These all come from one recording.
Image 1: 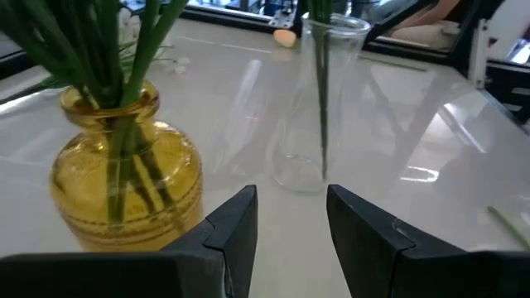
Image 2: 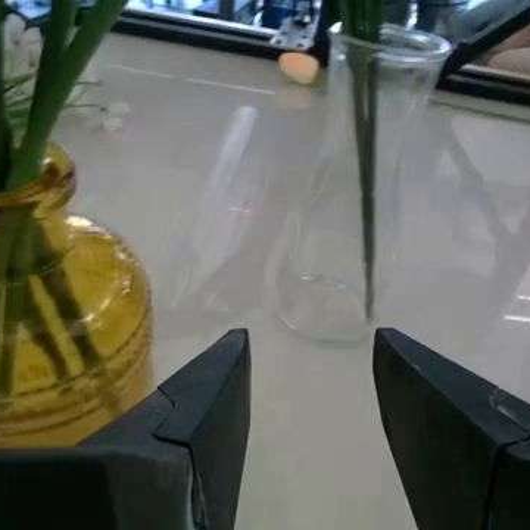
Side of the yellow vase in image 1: left.
